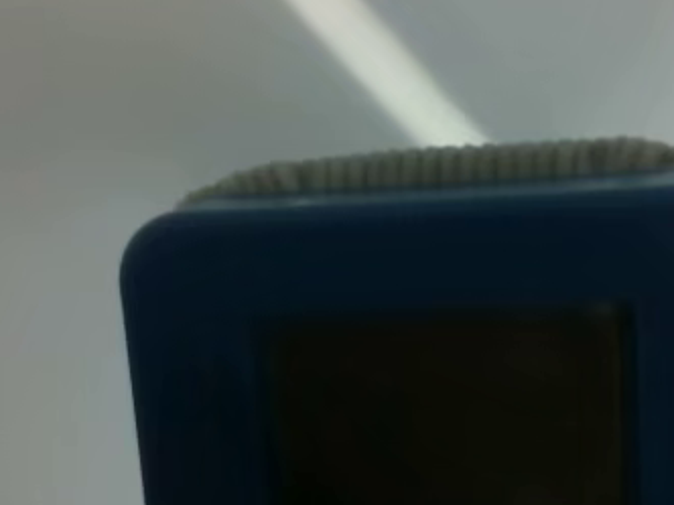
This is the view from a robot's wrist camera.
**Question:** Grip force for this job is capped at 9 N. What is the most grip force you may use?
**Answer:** 9 N

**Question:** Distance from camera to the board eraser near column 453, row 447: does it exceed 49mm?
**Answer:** Yes.

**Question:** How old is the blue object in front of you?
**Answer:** I can't tell its age from the photo.

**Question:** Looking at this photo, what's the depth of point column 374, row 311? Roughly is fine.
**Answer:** 99mm.

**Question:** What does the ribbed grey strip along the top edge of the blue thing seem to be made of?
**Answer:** It looks like soft felt or fabric.

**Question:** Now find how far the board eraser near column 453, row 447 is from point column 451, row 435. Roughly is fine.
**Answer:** 1mm.

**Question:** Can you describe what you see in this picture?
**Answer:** A dark blue object with rounded corners, a darker rectangle on its face and a ribbed grey layer along its edge is seen close up against a blurry pale grey surface with a bright streak of light.

